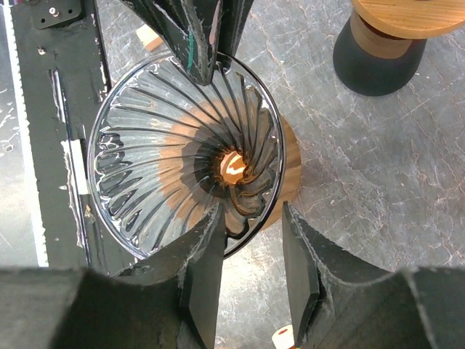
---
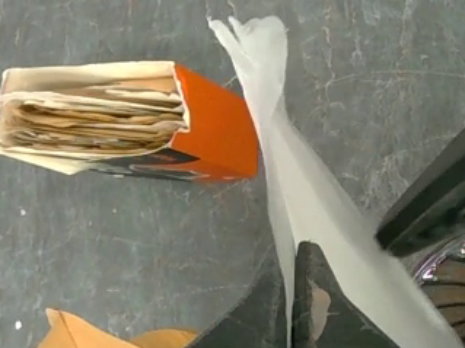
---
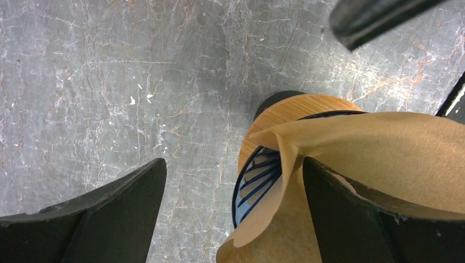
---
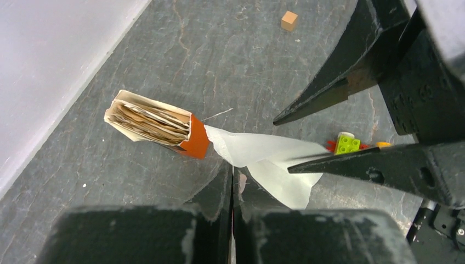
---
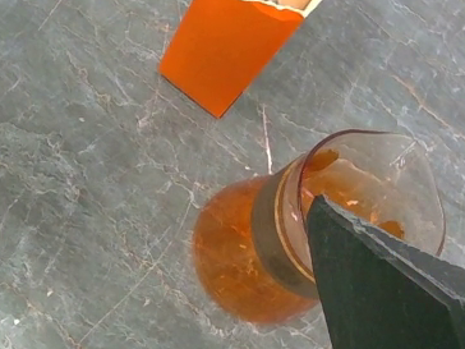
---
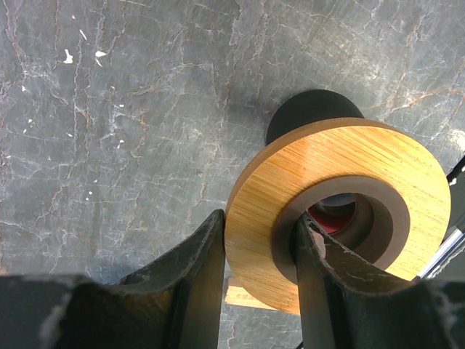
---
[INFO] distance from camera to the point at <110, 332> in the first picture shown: 0.04 metres
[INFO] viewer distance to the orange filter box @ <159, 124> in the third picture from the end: 0.37 metres
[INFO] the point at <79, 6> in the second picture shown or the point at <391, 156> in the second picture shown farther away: the point at <79, 6> in the second picture shown
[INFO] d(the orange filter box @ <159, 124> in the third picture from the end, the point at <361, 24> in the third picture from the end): 0.32 metres
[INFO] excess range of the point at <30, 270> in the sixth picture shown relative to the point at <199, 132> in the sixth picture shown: 0.06 metres
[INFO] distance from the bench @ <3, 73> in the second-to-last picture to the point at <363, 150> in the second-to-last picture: 0.22 metres
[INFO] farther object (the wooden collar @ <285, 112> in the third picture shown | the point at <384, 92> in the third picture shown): the point at <384, 92> in the third picture shown
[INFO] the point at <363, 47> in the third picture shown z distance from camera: 0.27 metres
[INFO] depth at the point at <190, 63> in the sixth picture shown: 0.26 metres
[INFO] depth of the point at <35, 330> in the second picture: 0.56 metres
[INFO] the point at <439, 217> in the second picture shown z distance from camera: 0.08 metres
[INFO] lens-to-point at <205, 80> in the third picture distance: 0.30 metres
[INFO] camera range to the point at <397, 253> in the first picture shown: 0.31 metres
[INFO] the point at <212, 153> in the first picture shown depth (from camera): 0.21 metres
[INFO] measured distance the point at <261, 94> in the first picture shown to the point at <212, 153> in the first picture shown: 0.08 metres
